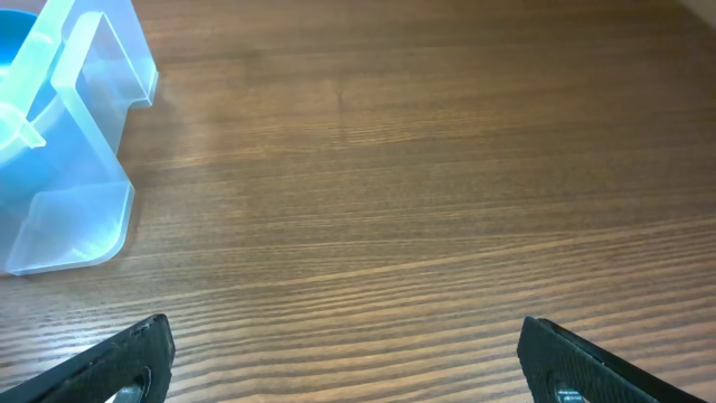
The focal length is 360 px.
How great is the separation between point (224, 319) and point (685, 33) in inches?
23.94

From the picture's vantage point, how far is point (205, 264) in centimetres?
26.8

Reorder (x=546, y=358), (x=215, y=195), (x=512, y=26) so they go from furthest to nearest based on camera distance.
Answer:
(x=512, y=26) > (x=215, y=195) > (x=546, y=358)

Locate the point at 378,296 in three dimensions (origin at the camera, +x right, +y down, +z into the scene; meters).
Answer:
(0.017, 0.068, 0.257)

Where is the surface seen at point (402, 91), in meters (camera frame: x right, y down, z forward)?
(0.050, -0.113, 0.377)

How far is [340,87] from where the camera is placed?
1.242 ft

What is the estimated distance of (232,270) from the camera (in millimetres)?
265

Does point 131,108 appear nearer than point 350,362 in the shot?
No

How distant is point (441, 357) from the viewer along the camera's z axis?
0.234 meters

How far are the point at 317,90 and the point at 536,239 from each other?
0.250 m

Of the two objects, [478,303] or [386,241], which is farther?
[386,241]

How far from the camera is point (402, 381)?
0.227m

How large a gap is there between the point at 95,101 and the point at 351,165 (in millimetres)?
210

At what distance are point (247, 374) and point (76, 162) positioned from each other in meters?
0.208

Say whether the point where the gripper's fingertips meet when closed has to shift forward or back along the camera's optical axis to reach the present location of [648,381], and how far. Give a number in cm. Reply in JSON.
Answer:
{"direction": "back", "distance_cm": 3.3}

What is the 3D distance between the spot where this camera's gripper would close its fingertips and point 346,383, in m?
0.153

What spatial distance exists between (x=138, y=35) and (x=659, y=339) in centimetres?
49.2

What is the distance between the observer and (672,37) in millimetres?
440

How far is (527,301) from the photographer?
0.256 metres

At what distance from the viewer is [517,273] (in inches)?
10.52

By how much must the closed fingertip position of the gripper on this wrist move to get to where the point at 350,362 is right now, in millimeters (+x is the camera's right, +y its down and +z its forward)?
(-2, 69, 137)

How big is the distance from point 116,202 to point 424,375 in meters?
0.267

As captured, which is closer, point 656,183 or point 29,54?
point 29,54

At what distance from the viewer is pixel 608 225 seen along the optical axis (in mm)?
291

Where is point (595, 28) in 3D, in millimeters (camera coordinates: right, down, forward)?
(301, -215, 448)

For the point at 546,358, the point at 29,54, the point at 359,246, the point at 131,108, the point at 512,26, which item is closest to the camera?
the point at 546,358

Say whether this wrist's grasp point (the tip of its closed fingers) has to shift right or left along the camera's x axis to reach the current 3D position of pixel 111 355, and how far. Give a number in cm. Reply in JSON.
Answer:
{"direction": "left", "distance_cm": 4.7}
